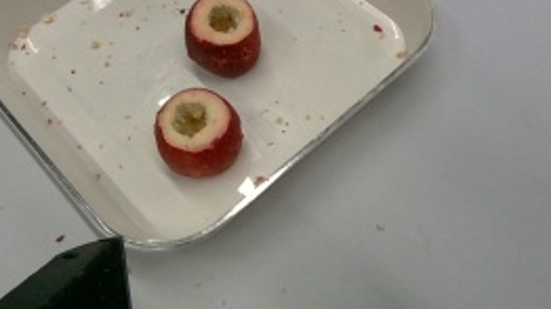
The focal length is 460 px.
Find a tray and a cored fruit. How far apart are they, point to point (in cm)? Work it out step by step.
Tray: at (72, 45), depth ~ 19.7 cm
Cored fruit: at (198, 135), depth ~ 15.3 cm
Gap in the image plane ~ 8.1 cm
Depth gap = 19.7 - 15.3 = 4.4 cm
Total distance = sqrt(gap in the image plane**2 + depth gap**2) = sqrt(8.1**2 + 4.4**2) = 9.2 cm
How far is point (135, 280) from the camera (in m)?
0.158
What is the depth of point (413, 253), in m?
0.156
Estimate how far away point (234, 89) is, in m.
0.183
